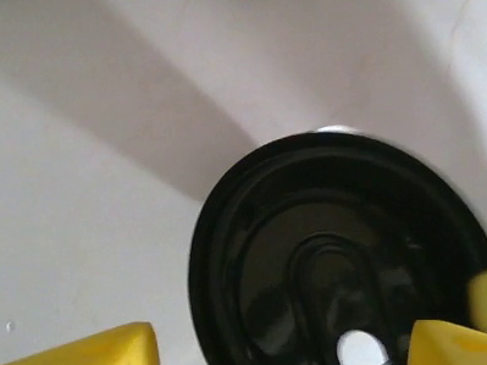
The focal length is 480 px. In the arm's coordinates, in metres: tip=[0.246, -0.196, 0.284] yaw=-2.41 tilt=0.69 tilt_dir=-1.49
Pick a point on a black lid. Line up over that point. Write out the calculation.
Black lid: at (346, 214)
Going straight down, the gripper lands at: (221, 311)
Gap right in the image ≈ 0.046 m
Gap up in the image ≈ 0.024 m
Image right, in the arm's axes = (cos(yaw), sin(yaw)) = (cos(-2.41), sin(-2.41)) = (-0.744, -0.668)
Image up, in the arm's axes = (-sin(yaw), cos(yaw)) = (0.668, -0.744)
Move = gap right × image right + gap up × image up = 0.046 × (-0.744, -0.668) + 0.024 × (0.668, -0.744) = (-0.018, -0.049) m
New position = tip + move = (0.246, -0.196) + (-0.018, -0.049) = (0.228, -0.245) m
Distance to move = √((-0.018)² + (-0.049)²) = 0.052 m
Lined up before moving (within 0.02 m)? 0.052 ≥ 0.02, so no
